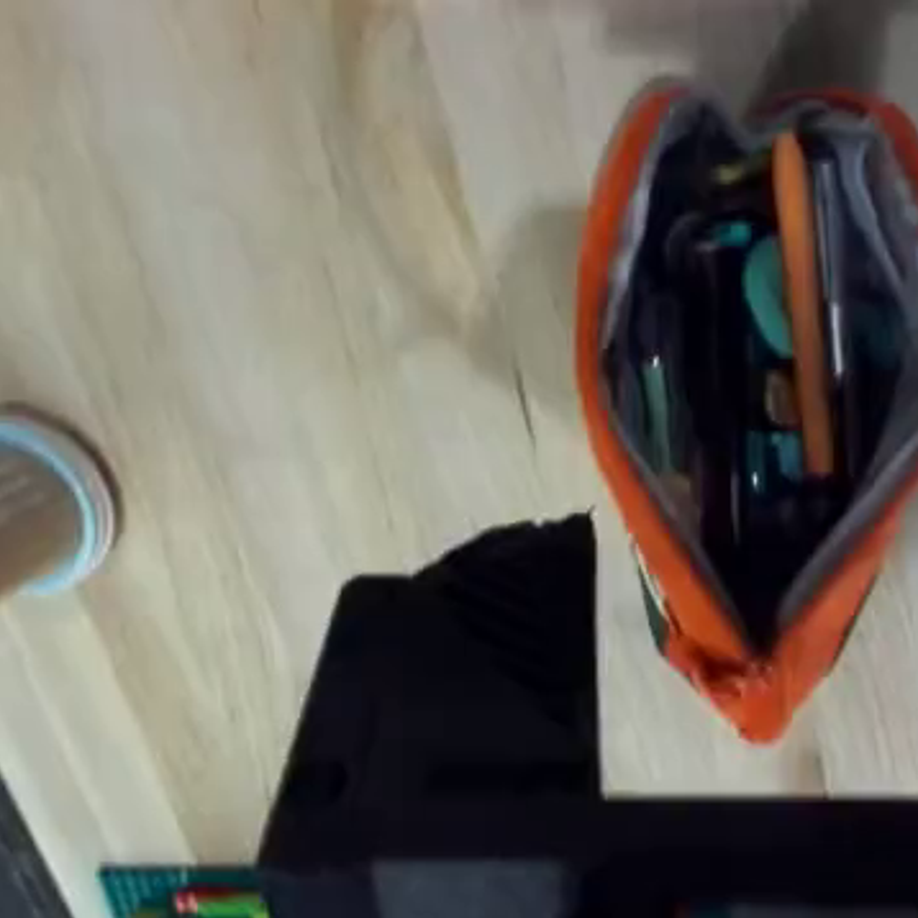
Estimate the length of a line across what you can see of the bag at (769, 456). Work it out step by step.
Physical span ≈ 21.1 cm
Endpoints: (760, 740), (781, 101)
Span in the image = √((781 − 760)² + (740 − 101)²) = 639 px
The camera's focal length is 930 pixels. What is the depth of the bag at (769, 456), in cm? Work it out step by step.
Distance = focal length × physical span / span in the image = 930 × 21.1 / 639 = 30.7 cm
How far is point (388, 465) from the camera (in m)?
0.387
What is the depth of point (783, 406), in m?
0.322
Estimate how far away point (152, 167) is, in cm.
35.6
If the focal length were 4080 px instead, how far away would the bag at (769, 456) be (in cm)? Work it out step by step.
Distance = focal length × physical span / span in the image = 4080 × 21.1 / 639 = 134.7 cm
